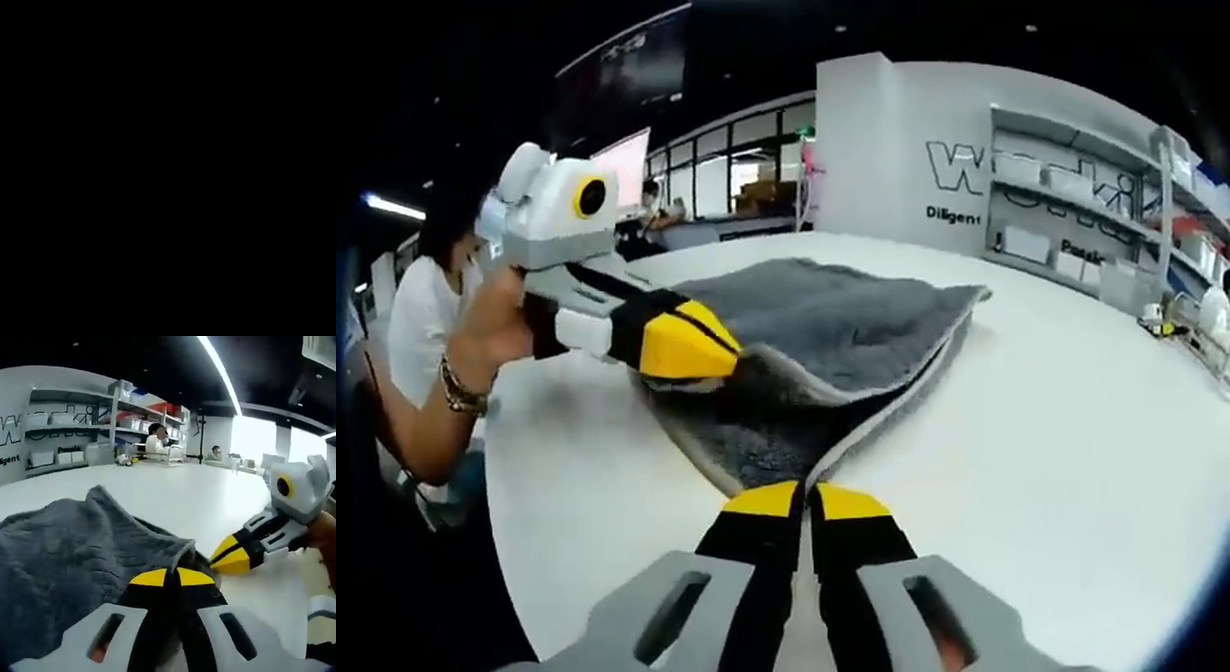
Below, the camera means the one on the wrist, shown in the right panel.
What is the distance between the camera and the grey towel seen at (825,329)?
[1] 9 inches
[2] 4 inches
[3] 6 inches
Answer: 1
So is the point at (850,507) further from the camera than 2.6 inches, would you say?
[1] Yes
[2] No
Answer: 1
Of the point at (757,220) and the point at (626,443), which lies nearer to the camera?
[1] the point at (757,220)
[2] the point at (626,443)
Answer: 2
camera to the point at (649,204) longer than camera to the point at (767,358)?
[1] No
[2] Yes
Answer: 2
